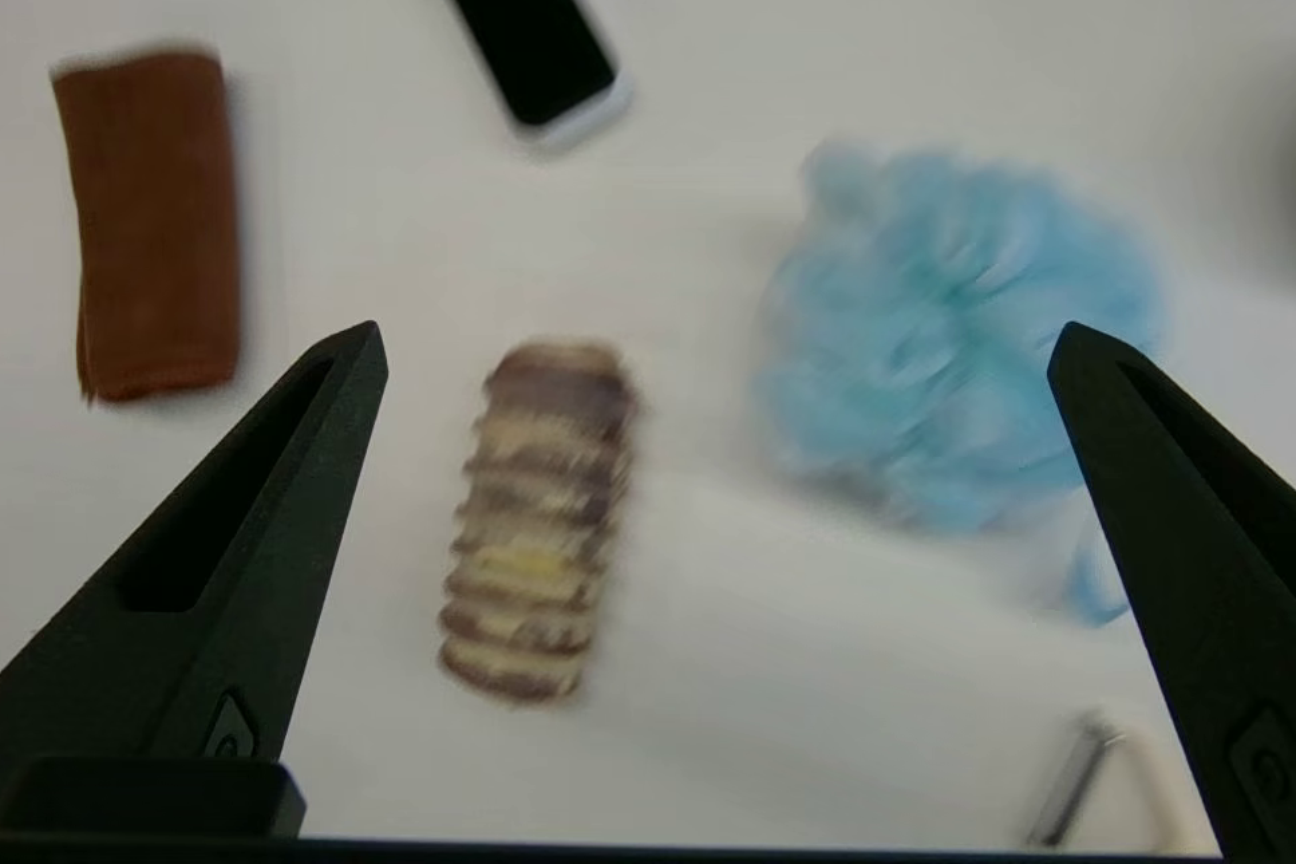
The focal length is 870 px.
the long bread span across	0.069 m.
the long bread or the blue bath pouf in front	The blue bath pouf.
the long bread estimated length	0.153 m.
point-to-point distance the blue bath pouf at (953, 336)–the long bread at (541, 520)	0.179 m.
